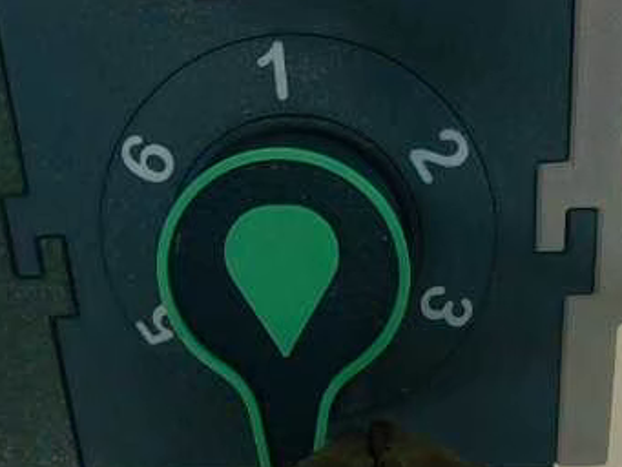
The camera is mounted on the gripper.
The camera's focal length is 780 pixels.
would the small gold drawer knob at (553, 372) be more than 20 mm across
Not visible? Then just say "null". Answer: null
